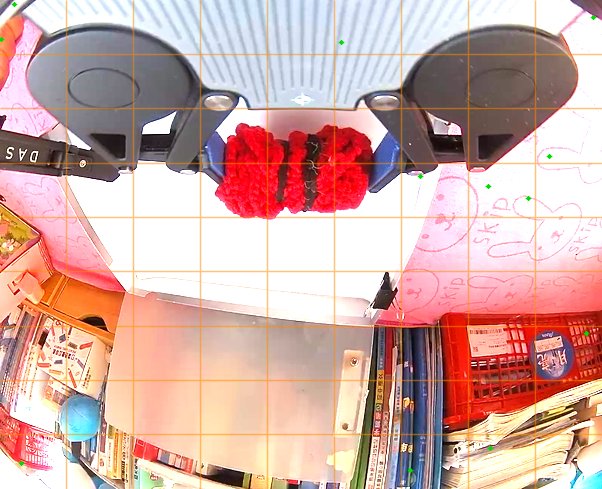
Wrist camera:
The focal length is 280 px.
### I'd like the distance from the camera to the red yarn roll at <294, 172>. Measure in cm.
about 12.2 cm

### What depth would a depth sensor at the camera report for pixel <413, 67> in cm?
about 4.6 cm

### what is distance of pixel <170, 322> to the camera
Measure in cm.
about 31.8 cm

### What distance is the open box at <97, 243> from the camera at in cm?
about 24.6 cm

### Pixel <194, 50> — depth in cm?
about 4.2 cm

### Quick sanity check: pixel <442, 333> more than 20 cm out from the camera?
yes

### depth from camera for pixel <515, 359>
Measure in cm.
about 26.6 cm

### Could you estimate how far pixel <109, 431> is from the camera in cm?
about 29.2 cm

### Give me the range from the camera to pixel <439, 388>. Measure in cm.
about 27.2 cm

